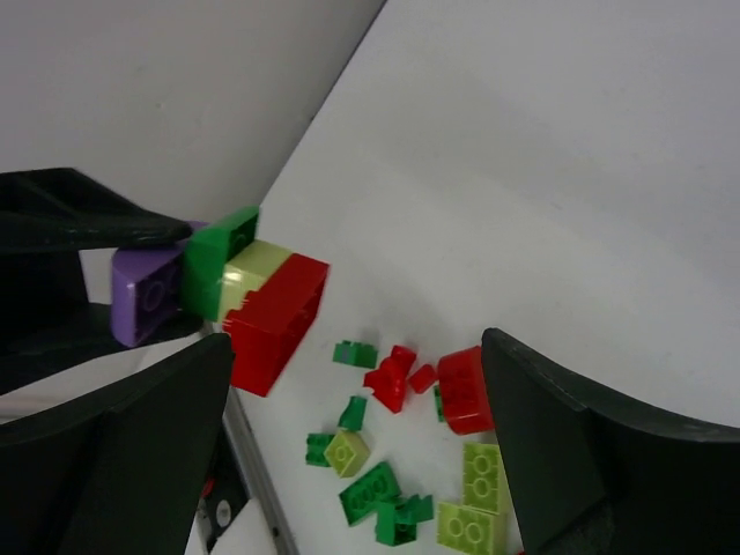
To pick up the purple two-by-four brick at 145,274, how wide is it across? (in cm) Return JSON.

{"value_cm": 2.5}

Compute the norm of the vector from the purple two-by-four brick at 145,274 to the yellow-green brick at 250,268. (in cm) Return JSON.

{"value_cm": 4.1}

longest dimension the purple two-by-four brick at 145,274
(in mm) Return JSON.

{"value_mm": 36}

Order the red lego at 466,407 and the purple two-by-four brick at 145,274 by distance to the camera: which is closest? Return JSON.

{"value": "purple two-by-four brick"}

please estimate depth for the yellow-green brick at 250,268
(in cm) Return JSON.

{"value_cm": 19.4}

